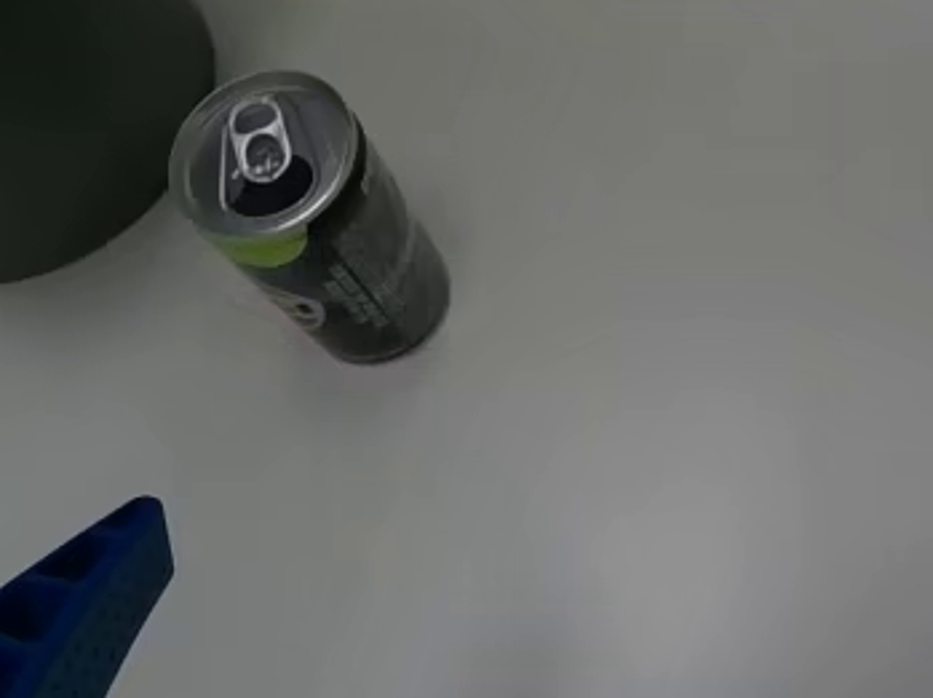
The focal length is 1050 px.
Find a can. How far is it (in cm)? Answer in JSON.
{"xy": [284, 180], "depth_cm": 27.8}
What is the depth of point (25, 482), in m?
0.359
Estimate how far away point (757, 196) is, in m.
0.367
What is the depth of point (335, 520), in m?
0.338
